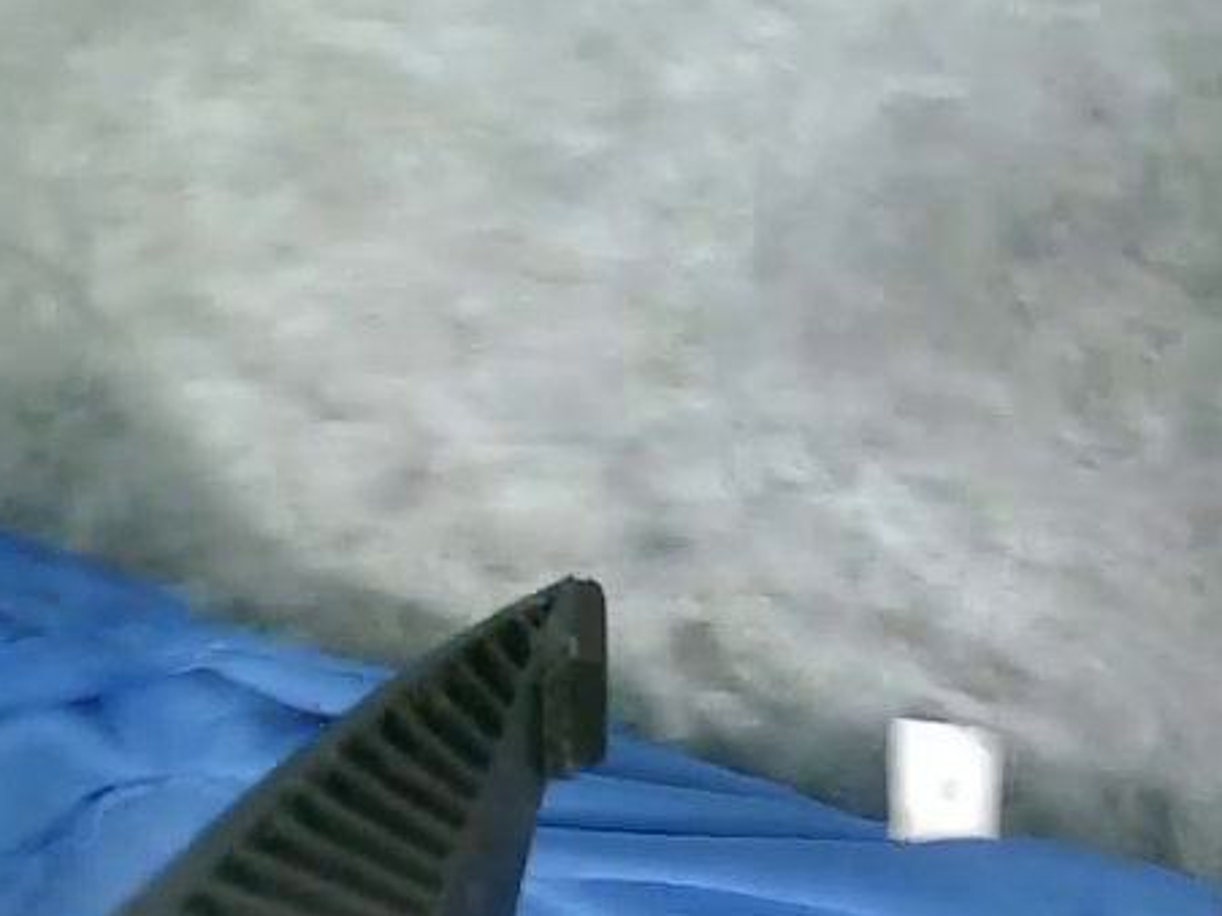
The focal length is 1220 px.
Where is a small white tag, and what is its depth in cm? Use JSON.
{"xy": [944, 776], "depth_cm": 18.6}
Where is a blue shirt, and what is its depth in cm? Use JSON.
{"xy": [85, 814], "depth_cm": 17.3}
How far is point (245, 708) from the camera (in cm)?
17.3
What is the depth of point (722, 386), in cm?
17.4
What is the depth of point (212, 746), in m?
0.172
